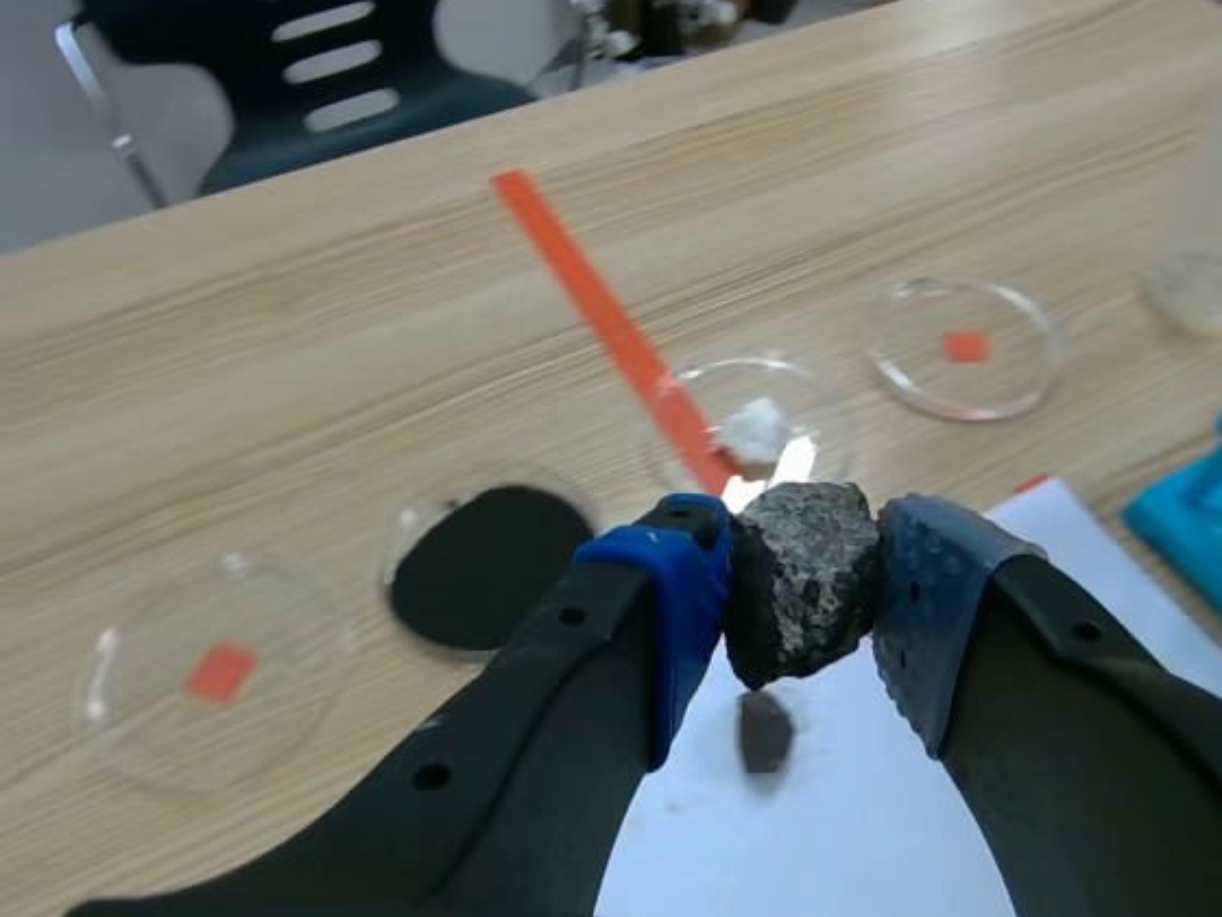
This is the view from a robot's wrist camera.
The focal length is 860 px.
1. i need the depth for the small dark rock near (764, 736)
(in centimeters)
~28.0 cm
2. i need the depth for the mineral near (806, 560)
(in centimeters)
~13.7 cm
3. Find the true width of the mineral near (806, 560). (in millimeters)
~24 mm
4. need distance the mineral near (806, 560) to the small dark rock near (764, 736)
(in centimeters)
~15.7 cm
